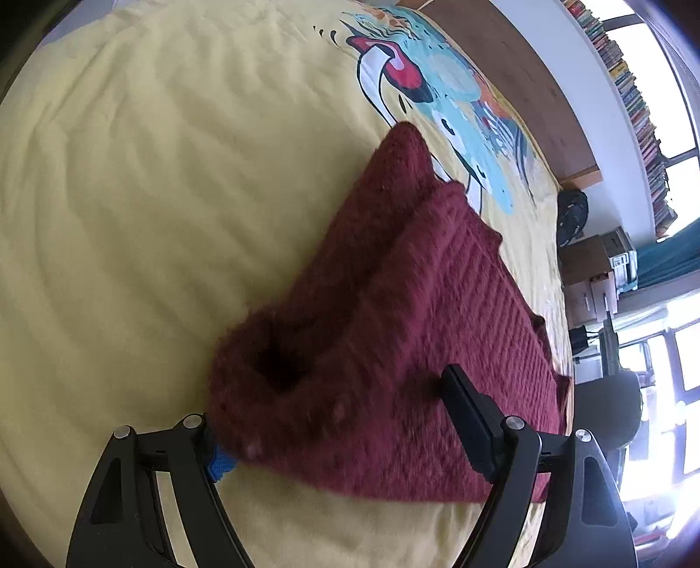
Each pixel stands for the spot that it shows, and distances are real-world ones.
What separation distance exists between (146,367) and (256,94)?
205 mm

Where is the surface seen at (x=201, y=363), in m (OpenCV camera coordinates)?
(-0.070, 0.033, 0.107)

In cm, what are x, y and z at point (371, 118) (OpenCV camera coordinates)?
(2.1, -18.6, 24.1)

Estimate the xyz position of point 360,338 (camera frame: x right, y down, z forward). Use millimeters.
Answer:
(4, 19, 112)

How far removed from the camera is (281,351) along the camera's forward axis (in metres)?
0.117

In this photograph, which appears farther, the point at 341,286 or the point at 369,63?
the point at 369,63

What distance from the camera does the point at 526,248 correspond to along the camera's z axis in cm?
49.2

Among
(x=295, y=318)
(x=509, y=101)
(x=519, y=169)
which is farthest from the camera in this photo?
(x=509, y=101)

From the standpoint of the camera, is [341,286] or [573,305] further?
[573,305]

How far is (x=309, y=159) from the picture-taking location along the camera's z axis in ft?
0.575

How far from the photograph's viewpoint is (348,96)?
0.751 feet

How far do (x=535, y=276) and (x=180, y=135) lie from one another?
2.103ft

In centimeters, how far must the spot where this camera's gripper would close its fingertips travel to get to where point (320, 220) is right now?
9.1

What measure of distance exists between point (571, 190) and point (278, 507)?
6.347ft

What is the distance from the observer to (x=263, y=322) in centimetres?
11.9

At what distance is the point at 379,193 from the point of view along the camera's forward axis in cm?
15.7

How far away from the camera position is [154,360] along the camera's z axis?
0.095 m

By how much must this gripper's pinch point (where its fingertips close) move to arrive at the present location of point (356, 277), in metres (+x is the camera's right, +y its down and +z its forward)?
(0.003, -0.042, 0.003)

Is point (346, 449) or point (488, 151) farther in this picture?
point (488, 151)

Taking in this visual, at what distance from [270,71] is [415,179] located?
0.563ft

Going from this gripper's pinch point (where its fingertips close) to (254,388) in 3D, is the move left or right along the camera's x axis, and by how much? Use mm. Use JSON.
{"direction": "left", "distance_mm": 39}

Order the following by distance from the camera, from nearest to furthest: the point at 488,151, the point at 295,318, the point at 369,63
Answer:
the point at 295,318, the point at 369,63, the point at 488,151

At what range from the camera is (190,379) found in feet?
0.335

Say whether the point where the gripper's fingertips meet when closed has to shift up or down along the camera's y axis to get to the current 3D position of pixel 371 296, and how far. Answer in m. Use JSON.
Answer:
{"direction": "up", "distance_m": 0.033}

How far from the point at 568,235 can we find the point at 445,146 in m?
1.568

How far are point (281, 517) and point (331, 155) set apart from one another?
9.65 inches

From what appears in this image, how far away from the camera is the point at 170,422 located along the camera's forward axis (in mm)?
90
